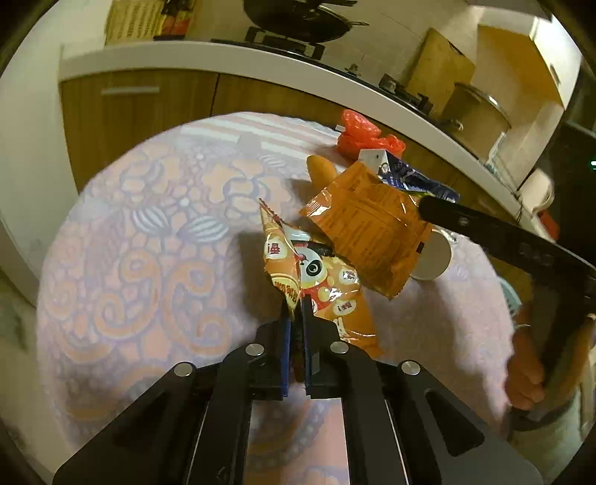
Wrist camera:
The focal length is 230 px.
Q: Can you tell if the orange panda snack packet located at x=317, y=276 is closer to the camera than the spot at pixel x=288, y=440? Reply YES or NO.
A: NO
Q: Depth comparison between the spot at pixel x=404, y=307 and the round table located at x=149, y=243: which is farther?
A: spot at pixel x=404, y=307
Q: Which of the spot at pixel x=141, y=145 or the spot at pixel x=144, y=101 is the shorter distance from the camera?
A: spot at pixel x=141, y=145
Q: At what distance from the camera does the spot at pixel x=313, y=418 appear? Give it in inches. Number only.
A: 3.9
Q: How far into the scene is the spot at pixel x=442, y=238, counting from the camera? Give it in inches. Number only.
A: 6.8
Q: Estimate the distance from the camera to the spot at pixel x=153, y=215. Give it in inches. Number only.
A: 5.5
